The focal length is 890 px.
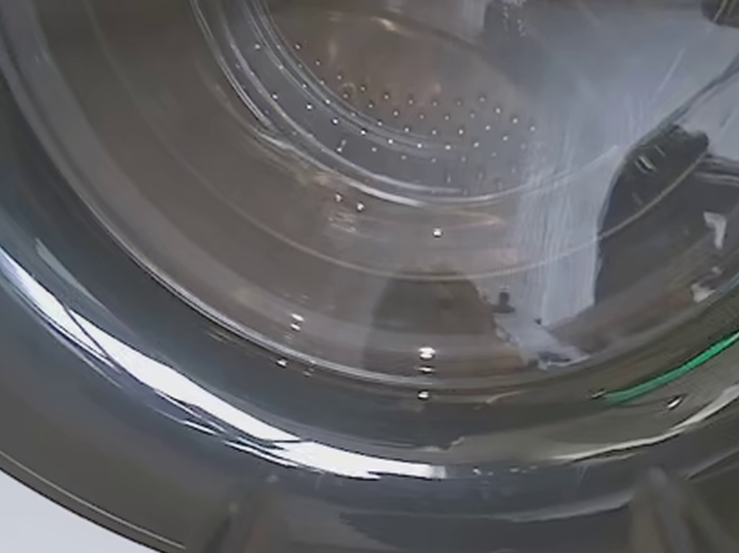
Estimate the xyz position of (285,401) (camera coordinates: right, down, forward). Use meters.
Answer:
(-0.035, 0.053, 0.377)

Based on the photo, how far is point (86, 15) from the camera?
33.5 cm

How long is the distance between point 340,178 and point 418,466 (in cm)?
12.2

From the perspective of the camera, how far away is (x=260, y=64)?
342mm

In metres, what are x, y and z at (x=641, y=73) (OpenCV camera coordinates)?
(0.097, -0.073, 0.325)

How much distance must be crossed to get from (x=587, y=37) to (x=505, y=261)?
0.092 metres

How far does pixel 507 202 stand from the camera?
0.357 m

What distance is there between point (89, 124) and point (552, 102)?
0.169 meters

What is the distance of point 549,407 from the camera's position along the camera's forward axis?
364mm

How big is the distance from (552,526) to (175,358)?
0.171 metres

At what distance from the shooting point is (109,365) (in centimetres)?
36.6

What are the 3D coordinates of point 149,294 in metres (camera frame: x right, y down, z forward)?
(-0.087, 0.009, 0.376)

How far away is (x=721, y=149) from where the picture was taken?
327 millimetres

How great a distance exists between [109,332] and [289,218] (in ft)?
0.271

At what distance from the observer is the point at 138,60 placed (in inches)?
13.51

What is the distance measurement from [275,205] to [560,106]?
11.7cm

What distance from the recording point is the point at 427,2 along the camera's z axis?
1.072 feet

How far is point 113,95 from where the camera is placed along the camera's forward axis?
13.73 inches
